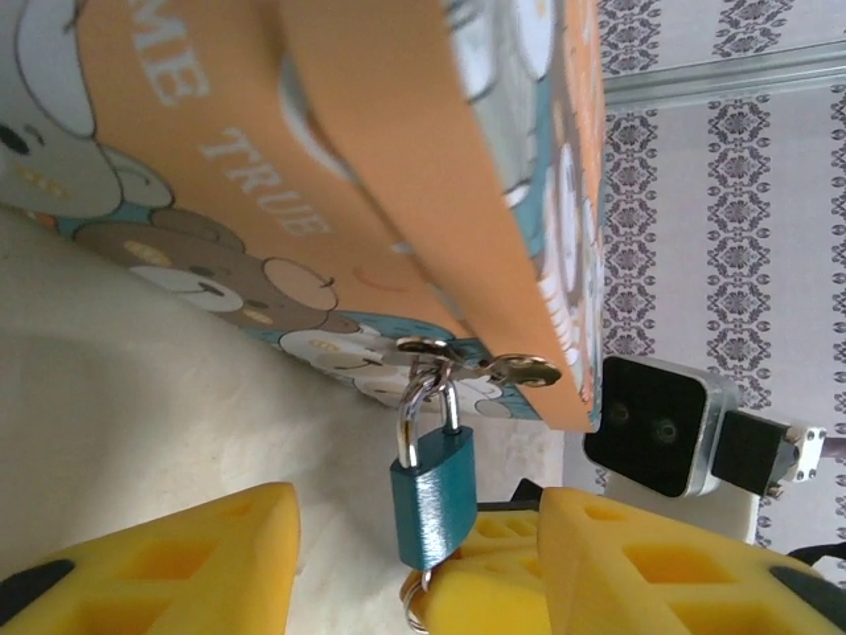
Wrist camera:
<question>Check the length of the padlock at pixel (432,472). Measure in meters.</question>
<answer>0.046 m</answer>
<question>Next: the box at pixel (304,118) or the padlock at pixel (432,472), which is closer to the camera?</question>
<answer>the box</answer>
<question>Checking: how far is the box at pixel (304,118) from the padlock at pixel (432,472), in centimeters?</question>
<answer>8.6 cm</answer>
